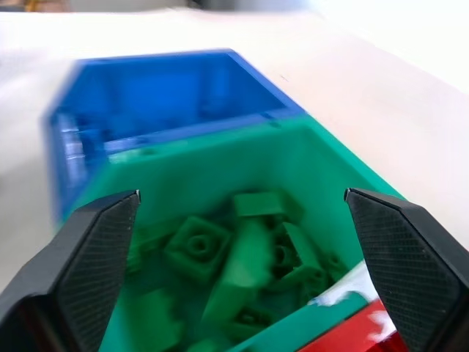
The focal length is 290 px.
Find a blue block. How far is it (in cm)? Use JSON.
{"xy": [121, 104], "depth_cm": 26.0}
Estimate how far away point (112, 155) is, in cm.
15.6
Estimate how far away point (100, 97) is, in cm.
24.6
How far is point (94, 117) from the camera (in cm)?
25.2
